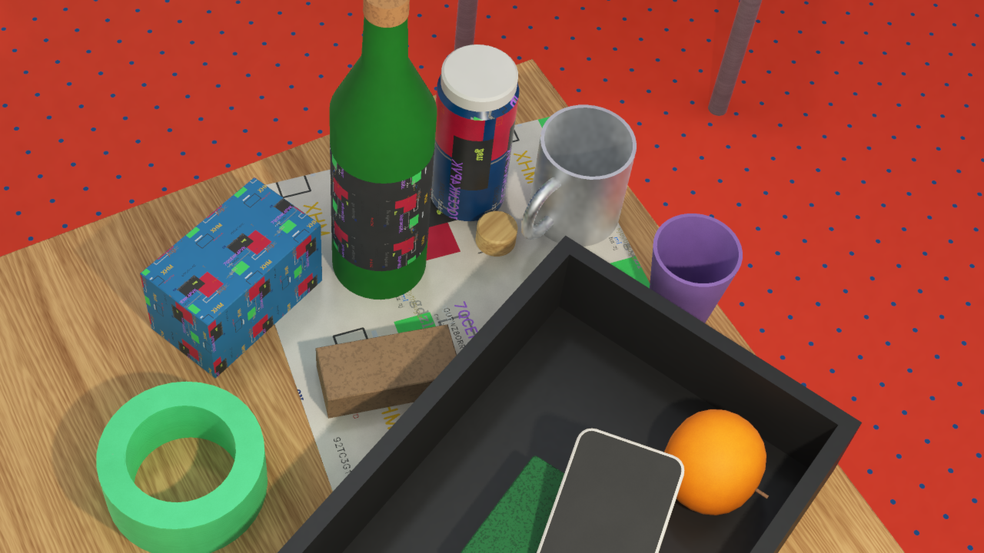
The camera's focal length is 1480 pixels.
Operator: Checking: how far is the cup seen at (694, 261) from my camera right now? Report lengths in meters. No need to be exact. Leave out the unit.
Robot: 1.17
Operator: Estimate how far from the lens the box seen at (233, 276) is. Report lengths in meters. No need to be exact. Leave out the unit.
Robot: 1.08
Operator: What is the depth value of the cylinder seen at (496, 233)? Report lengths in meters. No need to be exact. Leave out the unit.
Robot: 1.19
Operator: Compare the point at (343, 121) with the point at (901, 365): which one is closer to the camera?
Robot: point at (343, 121)
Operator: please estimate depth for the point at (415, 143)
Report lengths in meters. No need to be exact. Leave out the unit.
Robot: 1.03
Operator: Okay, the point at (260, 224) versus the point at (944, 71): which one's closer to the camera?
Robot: point at (260, 224)
